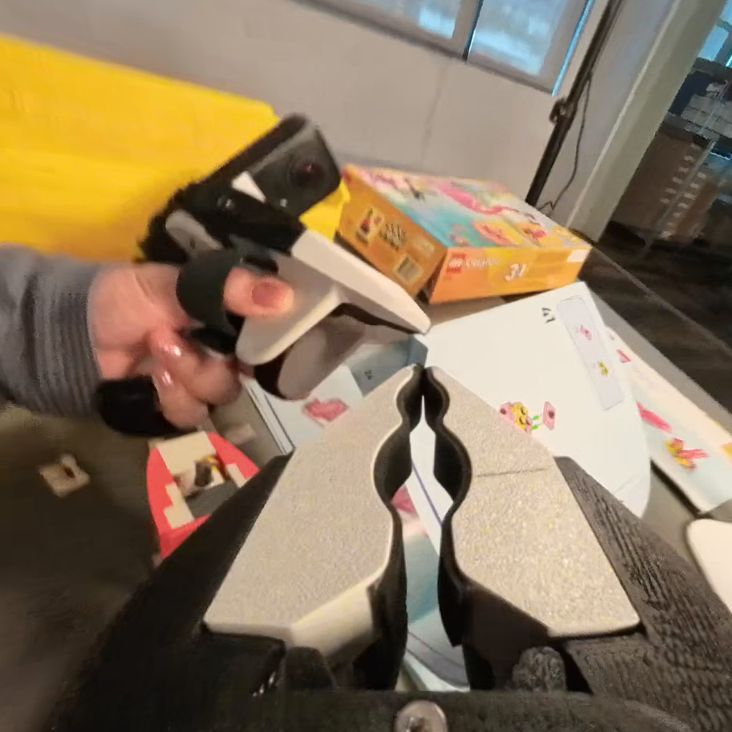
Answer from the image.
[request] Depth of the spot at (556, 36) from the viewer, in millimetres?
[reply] Approximately 3005 mm.
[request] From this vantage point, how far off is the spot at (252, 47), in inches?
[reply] Approximately 102.3 in.
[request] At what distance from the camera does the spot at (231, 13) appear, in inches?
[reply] Approximately 98.4 in.
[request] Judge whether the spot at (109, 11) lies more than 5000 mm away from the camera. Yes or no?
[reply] No.
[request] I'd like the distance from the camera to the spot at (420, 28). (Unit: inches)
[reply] Approximately 109.7 in.
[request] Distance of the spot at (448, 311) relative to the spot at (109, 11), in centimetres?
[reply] Approximately 269.8 cm.
